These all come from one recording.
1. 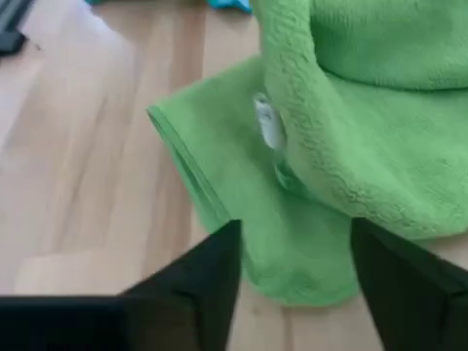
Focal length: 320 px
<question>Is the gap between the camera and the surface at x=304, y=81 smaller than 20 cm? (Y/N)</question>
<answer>Y</answer>
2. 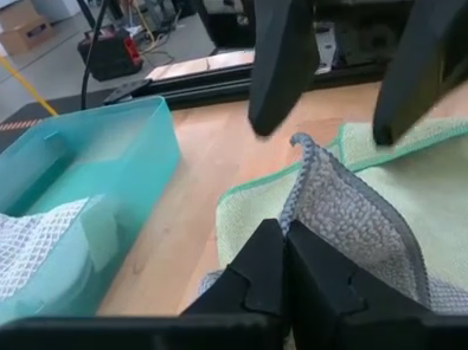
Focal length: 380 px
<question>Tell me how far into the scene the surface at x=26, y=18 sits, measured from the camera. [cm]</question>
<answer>520.9 cm</answer>
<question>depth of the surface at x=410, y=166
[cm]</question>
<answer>28.3 cm</answer>
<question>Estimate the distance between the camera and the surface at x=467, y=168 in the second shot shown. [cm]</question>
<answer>26.1 cm</answer>
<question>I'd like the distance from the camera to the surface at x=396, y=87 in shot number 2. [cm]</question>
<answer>10.9 cm</answer>
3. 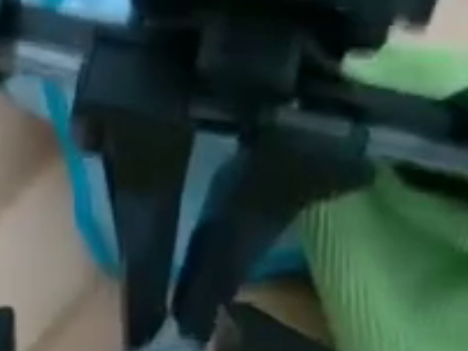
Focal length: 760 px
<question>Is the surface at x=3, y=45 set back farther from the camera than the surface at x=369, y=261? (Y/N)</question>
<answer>N</answer>
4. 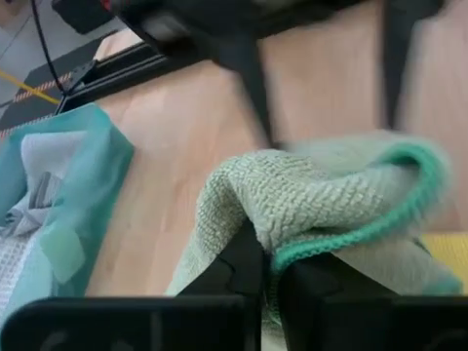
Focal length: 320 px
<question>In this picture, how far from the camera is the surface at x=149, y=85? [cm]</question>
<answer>44.7 cm</answer>
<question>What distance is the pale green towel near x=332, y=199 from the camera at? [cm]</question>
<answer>7.7 cm</answer>
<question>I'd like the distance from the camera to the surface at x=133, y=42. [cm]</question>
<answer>53.7 cm</answer>
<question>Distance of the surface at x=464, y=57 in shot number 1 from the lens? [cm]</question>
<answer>15.1 cm</answer>
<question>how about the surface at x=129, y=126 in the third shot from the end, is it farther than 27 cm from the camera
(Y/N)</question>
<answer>Y</answer>
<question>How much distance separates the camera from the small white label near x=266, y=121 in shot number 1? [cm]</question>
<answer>12.8 cm</answer>
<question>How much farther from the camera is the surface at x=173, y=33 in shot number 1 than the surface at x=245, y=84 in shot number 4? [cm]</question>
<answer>12.3 cm</answer>
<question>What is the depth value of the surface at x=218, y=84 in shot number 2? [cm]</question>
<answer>51.8 cm</answer>
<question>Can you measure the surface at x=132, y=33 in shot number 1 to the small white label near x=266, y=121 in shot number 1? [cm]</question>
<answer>19.6 cm</answer>
